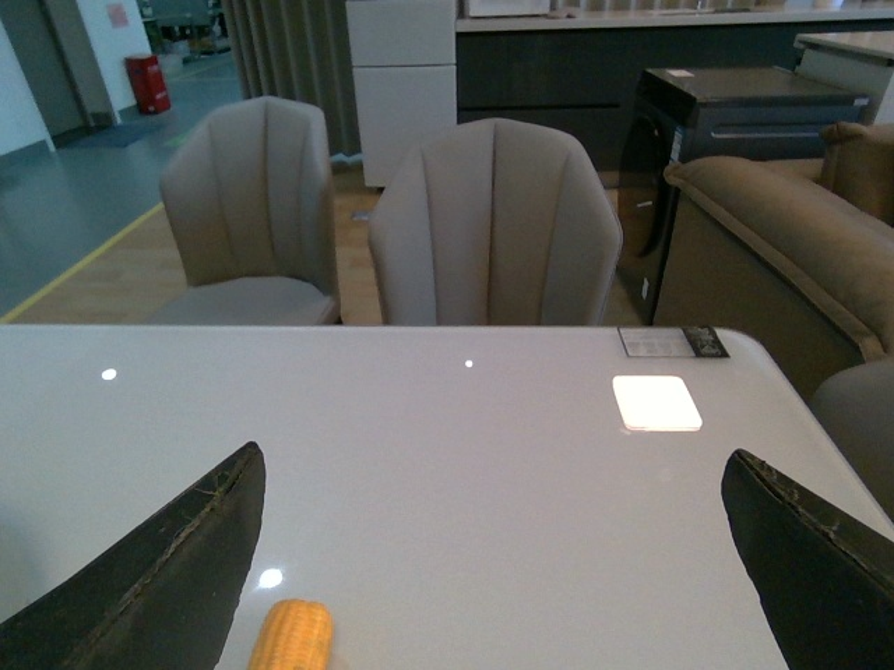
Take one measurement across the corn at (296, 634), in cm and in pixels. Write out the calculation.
Actual size: about 5.0 cm
Edges: (259, 634), (333, 634)
Size in the image = 333 - 259 = 74 px
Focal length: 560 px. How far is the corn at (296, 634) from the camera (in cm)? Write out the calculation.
Depth = focal length * actual size / size in the image = 560 * 5.0 / 74 = 37.8 cm
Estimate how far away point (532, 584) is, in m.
0.472
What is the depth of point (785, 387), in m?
0.701
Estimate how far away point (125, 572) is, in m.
0.068
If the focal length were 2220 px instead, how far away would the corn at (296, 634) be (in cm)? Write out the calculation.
Depth = focal length * actual size / size in the image = 2220 * 5.0 / 74 = 150.0 cm
